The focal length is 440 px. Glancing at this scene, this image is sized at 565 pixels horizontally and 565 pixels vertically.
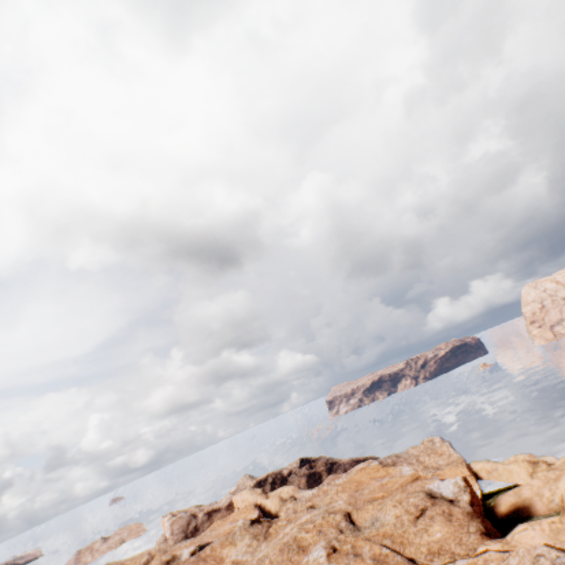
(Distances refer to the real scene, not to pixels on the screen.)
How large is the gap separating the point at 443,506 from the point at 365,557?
28.7 ft

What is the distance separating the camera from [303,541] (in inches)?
1605

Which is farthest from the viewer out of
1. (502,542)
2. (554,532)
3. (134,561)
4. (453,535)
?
(134,561)

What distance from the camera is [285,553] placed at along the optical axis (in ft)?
135

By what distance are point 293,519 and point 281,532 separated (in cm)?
355

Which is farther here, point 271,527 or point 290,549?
point 271,527

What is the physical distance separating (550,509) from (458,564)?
22.5 m

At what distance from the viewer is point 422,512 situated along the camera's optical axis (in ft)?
124

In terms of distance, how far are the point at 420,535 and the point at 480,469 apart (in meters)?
30.2

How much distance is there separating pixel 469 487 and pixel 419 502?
5199 mm

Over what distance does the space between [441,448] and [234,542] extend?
3830 centimetres

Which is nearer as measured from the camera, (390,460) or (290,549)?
(290,549)

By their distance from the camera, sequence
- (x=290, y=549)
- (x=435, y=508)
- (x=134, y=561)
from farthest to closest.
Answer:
(x=134, y=561) > (x=290, y=549) > (x=435, y=508)

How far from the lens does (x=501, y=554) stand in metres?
21.2

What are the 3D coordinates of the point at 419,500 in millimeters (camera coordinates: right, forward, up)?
(13207, 39237, -21232)

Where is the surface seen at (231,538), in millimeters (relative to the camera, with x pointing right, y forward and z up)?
(-6770, 56180, -35263)

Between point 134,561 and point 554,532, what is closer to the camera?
point 554,532

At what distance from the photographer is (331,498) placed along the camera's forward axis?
5460 cm

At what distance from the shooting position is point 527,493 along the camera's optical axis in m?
42.8

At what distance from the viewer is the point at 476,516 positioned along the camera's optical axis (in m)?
35.7

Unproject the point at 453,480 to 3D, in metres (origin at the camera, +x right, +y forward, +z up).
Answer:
(17.00, 40.48, -19.99)

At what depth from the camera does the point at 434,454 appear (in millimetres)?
71257

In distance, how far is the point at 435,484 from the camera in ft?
137
